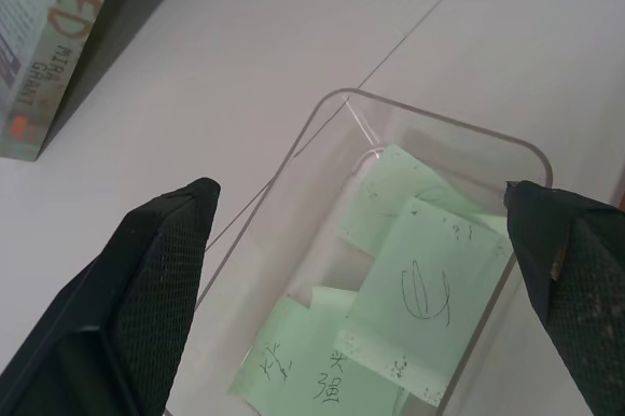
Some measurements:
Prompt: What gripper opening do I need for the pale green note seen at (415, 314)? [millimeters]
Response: approximately 48 millimeters

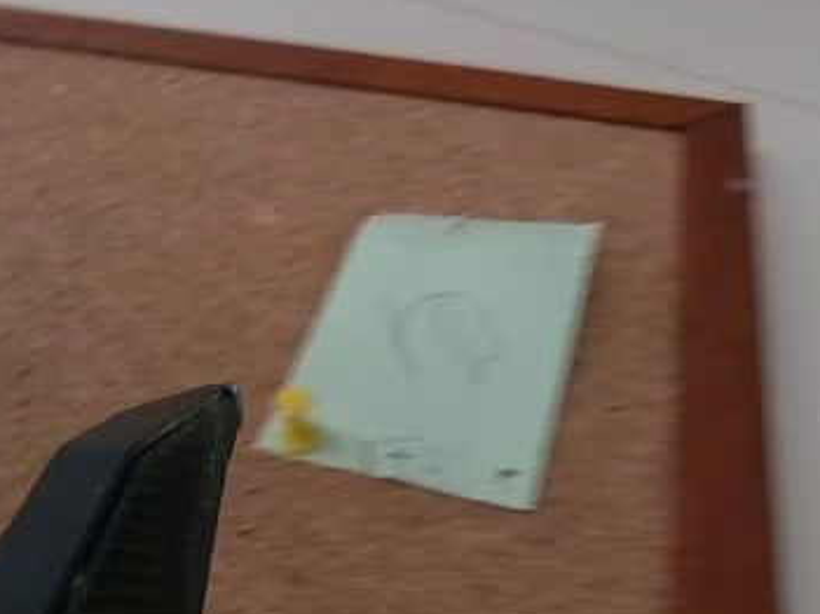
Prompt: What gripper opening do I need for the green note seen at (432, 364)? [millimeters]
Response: approximately 50 millimeters

